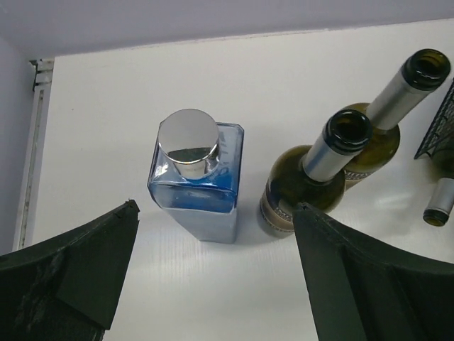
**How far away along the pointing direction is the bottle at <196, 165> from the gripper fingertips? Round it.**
Looks like 0.02 m.

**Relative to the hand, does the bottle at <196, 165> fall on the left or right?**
My answer: left.

